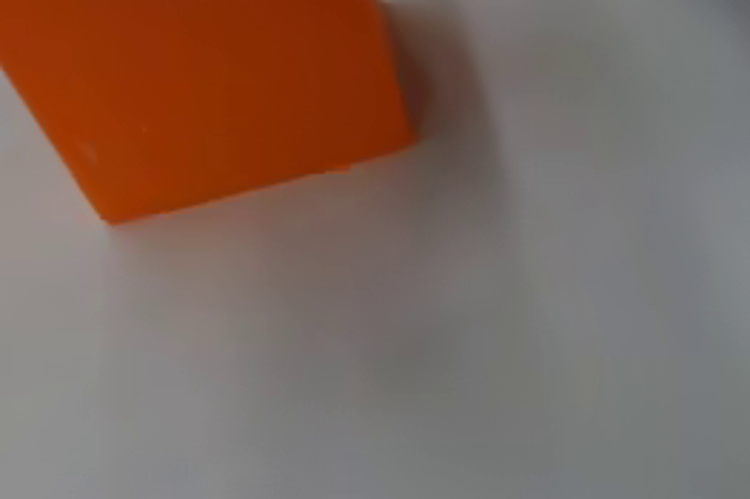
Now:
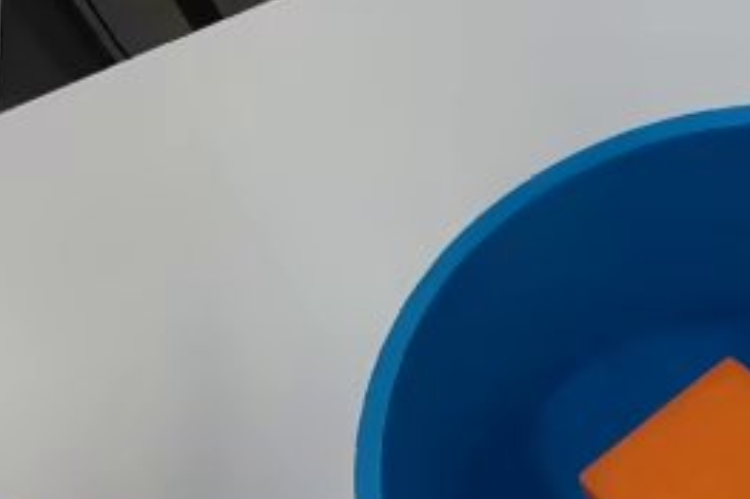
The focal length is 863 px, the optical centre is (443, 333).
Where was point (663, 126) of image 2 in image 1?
out of view
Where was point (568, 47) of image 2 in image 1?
out of view
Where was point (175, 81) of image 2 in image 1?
out of view
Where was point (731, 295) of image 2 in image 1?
out of view
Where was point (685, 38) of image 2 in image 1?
out of view
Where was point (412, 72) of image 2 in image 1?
out of view
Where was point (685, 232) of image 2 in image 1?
out of view
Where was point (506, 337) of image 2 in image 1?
out of view
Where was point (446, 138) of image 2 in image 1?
out of view
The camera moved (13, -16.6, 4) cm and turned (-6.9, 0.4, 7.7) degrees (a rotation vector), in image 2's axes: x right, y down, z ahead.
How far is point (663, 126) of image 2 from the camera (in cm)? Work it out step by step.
Same point in image 1: out of view, so can't triangulate
Depth ≈ 21.6 cm
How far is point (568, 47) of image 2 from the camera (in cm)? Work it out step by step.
Same point in image 1: out of view, so can't triangulate
Depth ≈ 39.2 cm
